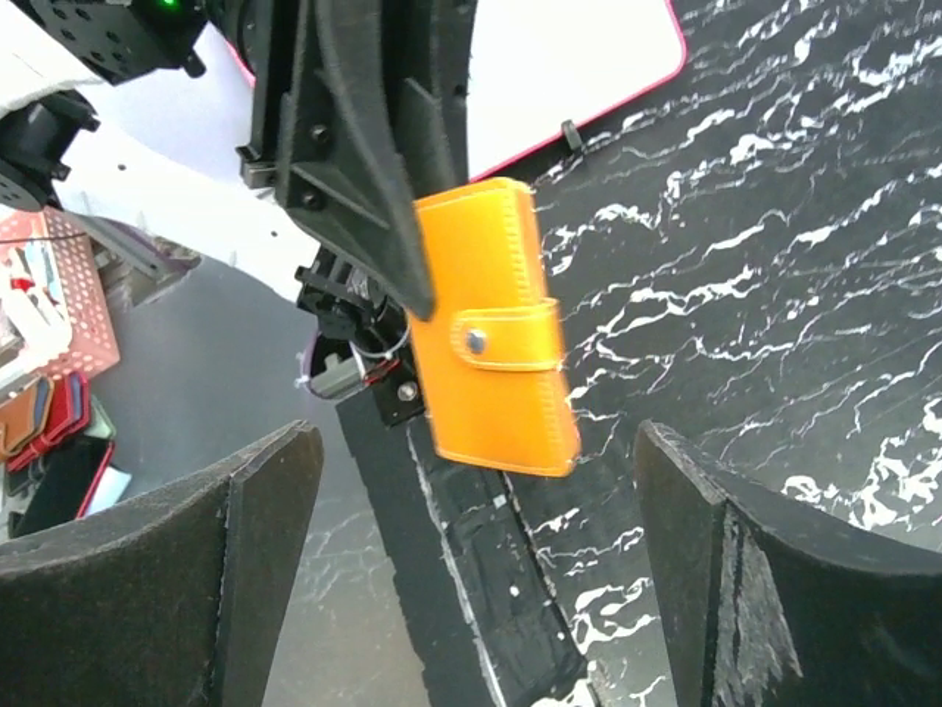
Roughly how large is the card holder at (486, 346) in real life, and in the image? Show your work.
True size ≈ 10.3 cm
Edges: (463, 187), (507, 471)
Size in the image = √((507 - 463)² + (471 - 187)²) = 287 px
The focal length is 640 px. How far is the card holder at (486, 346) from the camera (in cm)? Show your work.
Distance from the camera = focal length × true size / size in the image = 640 × 10.3 / 287 = 23.0 cm
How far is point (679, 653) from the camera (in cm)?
11.6
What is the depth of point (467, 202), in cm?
21.8
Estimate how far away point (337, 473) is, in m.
0.61
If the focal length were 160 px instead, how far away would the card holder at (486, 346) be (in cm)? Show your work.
Distance from the camera = focal length × true size / size in the image = 160 × 10.3 / 287 = 5.7 cm
